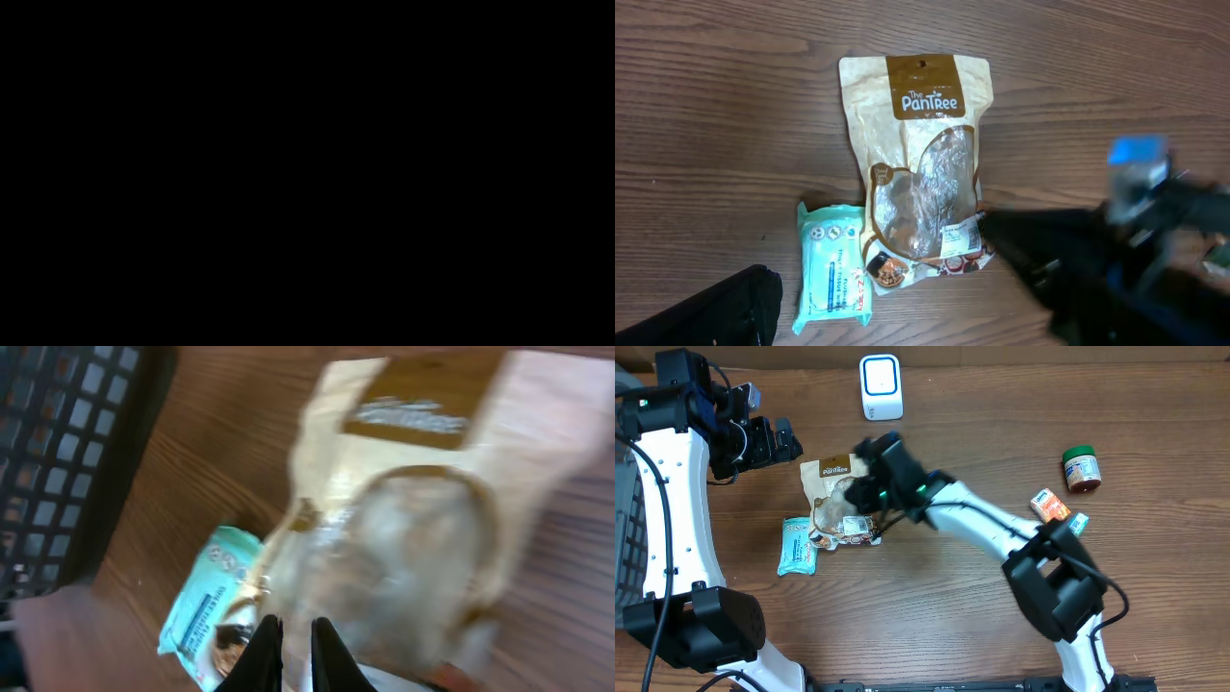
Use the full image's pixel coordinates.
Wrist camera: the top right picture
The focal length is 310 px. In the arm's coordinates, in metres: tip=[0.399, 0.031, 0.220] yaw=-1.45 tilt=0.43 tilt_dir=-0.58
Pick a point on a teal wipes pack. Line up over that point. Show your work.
Teal wipes pack: pixel (833, 264)
Spot straight below the gripper: (857, 178)
Gap right in the picture ≈ -0.026 m
Gap up in the picture ≈ -0.076 m
Picture right, in the arm's axes = (cos(yaw), sin(yaw)) = (cos(-1.45), sin(-1.45)) = (0.121, -0.993)
Picture up, in the arm's axes = (-sin(yaw), cos(yaw)) = (0.993, 0.121)
Move = gap right × picture right + gap up × picture up = -0.026 × (0.121, -0.993) + (-0.076) × (0.993, 0.121) = (-0.079, 0.017) m
Target = tip + move = (0.399, 0.031) + (-0.079, 0.017) = (0.320, 0.048) m
Distance to move = √((-0.079)² + 0.017²) = 0.081 m
Lined up to begin with (within 0.02 m)? 0.081 ≥ 0.02, so no
